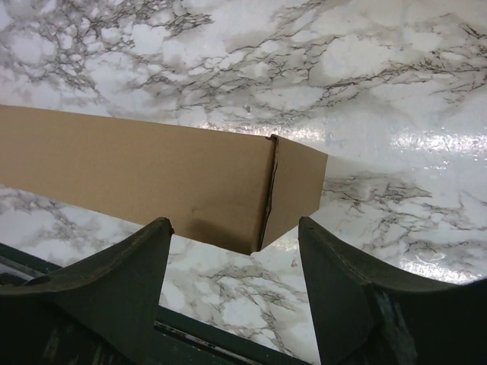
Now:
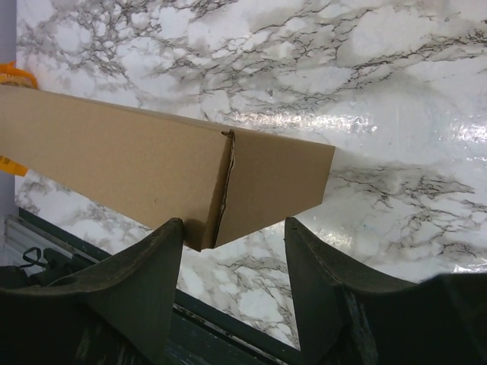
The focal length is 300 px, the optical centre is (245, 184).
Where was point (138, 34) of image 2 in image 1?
[109, 49]
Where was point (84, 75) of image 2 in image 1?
[48, 88]
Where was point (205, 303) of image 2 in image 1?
[186, 316]
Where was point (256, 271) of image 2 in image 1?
[239, 279]
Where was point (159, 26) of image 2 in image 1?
[132, 42]
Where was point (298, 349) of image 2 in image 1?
[283, 352]
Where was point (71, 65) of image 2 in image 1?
[32, 78]
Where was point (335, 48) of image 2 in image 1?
[308, 69]
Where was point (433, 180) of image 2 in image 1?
[397, 187]
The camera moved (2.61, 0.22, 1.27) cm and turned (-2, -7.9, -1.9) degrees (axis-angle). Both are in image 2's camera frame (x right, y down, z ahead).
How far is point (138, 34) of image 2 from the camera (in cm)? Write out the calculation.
Same point in image 1: (109, 49)
Lens distortion: small
Without the rotation = (109, 49) rotated by (2, 7.9, 1.9) degrees = (159, 40)
Shift in x = 159 - 138 = 21 px
Pixels from centre = 159 - 245 = -86 px
Depth = (focal length × move right - pixels from centre × move ahead) / shift = (300 × 2.61 - (-86) × 1.27) / 21 = (783 - (-109.22)) / 21 = 892.22 / 21 = 42.5 cm
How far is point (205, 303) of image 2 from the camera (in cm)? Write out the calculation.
Same point in image 1: (186, 316)
Lens distortion: small
Without the rotation = (186, 316) rotated by (2, 7.9, 1.9) degrees = (225, 300)
Shift in x = 225 - 205 = 20 px
Pixels from centre = 225 - 245 = -20 px
Depth = (focal length × move right - pixels from centre × move ahead) / shift = (300 × 2.61 - (-20) × 1.27) / 20 = (783 - (-25.4)) / 20 = 808.4 / 20 = 40.4 cm
